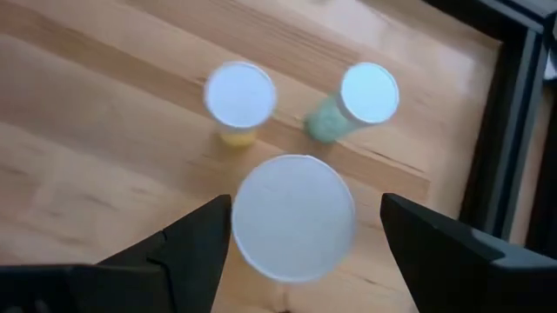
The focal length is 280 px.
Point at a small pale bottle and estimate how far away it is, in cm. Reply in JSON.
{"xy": [362, 105], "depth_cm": 11.2}
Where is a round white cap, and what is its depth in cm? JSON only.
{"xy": [240, 95], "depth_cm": 10.6}
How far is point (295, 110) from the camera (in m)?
0.169
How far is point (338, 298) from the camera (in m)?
0.158
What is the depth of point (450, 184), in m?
0.182
